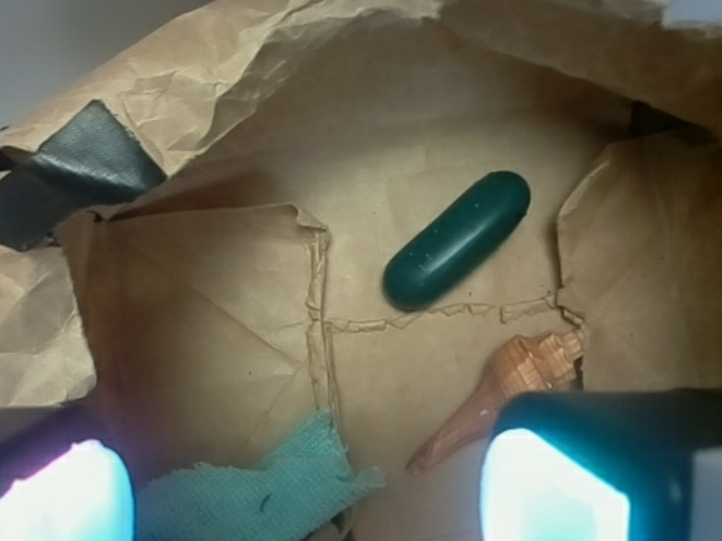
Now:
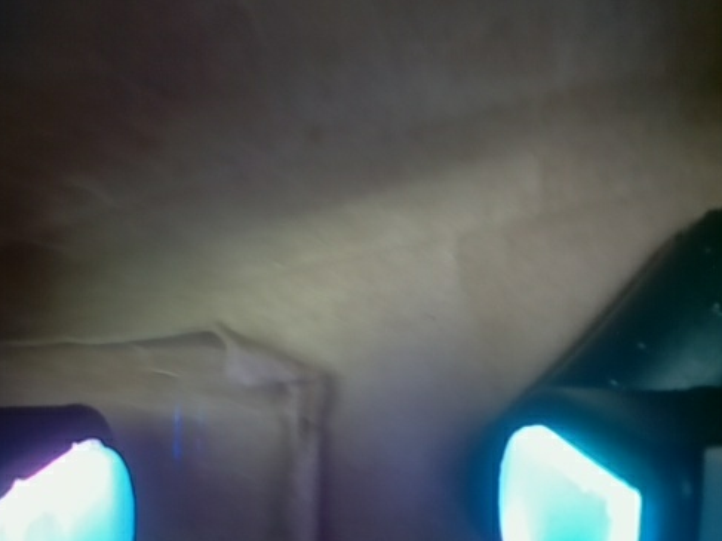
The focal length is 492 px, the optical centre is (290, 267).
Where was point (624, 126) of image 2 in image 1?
[464, 135]
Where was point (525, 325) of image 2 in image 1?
[413, 217]
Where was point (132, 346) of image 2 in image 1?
[244, 217]
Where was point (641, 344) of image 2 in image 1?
[453, 223]
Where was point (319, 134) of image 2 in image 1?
[332, 130]
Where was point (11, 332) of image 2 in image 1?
[187, 208]
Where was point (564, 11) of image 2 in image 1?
[436, 87]
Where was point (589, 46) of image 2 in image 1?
[449, 101]
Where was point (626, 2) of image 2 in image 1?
[464, 84]
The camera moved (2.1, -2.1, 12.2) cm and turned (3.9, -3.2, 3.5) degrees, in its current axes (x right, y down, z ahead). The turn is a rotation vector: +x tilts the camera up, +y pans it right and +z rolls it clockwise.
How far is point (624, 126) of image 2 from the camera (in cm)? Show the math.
Same point in image 1: (464, 135)
Lens distortion: too large to triangulate
Depth by eye ≈ 8.9 cm
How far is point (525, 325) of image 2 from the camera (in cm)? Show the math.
Same point in image 1: (413, 217)
Lens distortion: small
Without the rotation = (413, 217) rotated by (-3.9, 3.2, -3.5) degrees = (440, 242)
Shift in x = 440 - 525 = -85 px
Pixels from centre = 440 - 290 = 150 px
Depth = (focal length × move right - pixels from centre × move ahead) / shift = (492 × 2.1 - 150 × 12.2) / (-85) = (1033.2 - 1830) / (-85) = -796.8 / (-85) = 9.4 cm
